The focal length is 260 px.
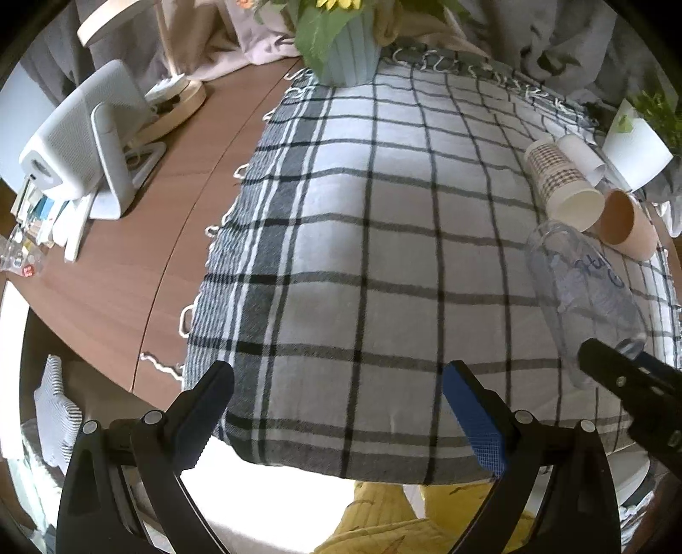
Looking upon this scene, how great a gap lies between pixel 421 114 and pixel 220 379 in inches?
13.58

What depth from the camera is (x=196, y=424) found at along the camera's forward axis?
0.069 metres

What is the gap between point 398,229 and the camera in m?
0.206

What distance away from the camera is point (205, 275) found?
0.668 ft

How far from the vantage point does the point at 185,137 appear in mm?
292

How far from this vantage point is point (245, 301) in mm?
192

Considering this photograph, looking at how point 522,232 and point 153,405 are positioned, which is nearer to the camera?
point 153,405

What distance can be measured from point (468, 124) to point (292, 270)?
0.292 m

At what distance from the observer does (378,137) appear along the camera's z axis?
0.248 metres

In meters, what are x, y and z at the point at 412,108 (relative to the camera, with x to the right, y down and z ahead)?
(0.096, -0.236, 0.272)

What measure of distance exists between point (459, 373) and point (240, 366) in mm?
146

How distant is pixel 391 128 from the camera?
0.255 metres

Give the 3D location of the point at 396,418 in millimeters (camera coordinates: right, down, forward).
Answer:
(38, 86, 158)

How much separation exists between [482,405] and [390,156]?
23.7cm

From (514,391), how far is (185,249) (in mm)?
310

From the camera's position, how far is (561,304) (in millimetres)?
175

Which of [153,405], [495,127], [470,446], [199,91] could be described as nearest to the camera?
[470,446]

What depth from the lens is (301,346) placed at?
178 mm

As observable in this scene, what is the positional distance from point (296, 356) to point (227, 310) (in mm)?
66

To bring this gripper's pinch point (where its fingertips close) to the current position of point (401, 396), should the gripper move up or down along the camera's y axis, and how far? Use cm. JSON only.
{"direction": "down", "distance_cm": 3.7}

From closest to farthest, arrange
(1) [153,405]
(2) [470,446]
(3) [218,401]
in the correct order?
1. (3) [218,401]
2. (2) [470,446]
3. (1) [153,405]

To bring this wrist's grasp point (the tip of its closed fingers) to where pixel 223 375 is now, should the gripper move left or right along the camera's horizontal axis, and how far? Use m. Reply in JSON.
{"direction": "left", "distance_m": 0.045}

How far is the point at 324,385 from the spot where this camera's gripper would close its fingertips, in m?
0.049

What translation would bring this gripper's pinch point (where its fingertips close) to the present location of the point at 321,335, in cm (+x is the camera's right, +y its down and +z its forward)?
(-1.2, -0.3, 4.9)

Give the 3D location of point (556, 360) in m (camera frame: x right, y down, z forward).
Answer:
(0.185, 0.060, 0.159)

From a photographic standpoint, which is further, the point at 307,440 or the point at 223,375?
the point at 307,440

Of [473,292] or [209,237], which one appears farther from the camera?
[209,237]
